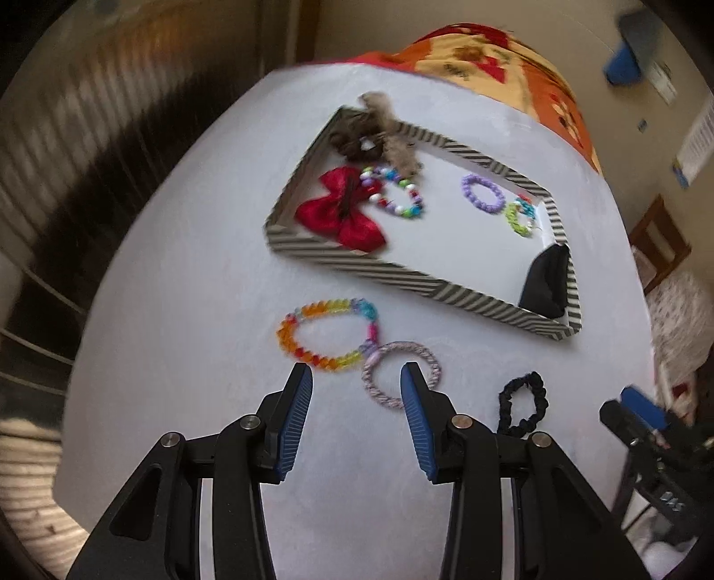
Nearer to camera: the point at (497,382), or the point at (381,533)?

the point at (381,533)

Need depth of the point at (193,96) from the camera.

12.3 inches

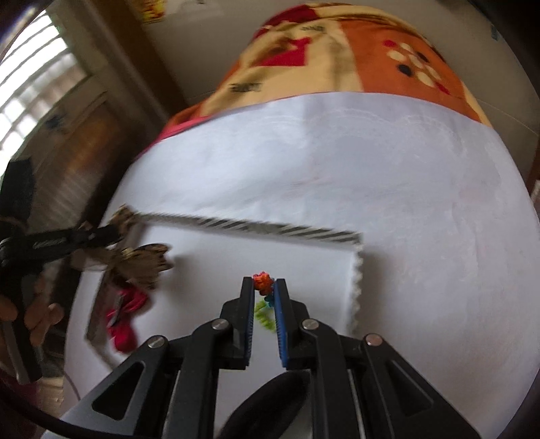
Nearer to camera: the point at (187,270), or the point at (92,221)?

the point at (187,270)

Need depth of the point at (113,341) from the camera.

8.0 inches

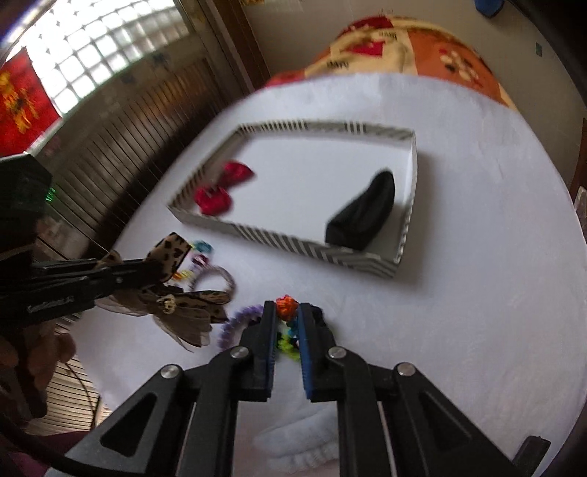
Nearer to camera: the point at (346,63), or the point at (311,273)?

the point at (311,273)

Need depth of the point at (261,230) from the camera.

9.1 inches

